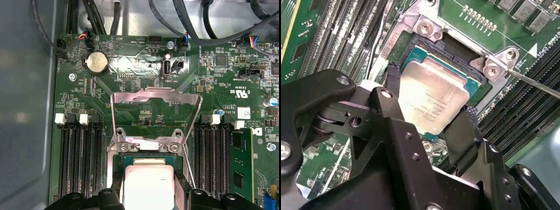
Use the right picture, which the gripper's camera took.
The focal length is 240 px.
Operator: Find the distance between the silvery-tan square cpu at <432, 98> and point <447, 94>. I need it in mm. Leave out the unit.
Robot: 9
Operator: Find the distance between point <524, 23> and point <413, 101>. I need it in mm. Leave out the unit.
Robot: 74
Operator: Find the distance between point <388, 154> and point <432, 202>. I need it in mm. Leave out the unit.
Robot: 22
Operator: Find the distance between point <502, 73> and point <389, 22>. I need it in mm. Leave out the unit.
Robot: 72
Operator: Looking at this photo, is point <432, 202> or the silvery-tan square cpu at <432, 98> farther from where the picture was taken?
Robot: silvery-tan square cpu at <432, 98>
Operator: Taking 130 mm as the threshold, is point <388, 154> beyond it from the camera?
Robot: No
